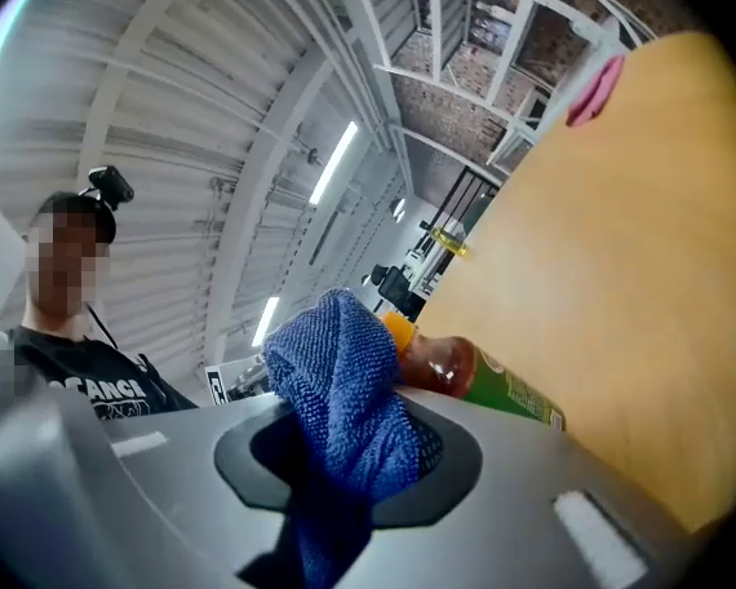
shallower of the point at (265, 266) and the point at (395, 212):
The point at (265, 266)
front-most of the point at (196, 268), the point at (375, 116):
The point at (196, 268)
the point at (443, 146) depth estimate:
2.77 m
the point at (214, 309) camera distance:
2.43 m
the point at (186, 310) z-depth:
2.14 m
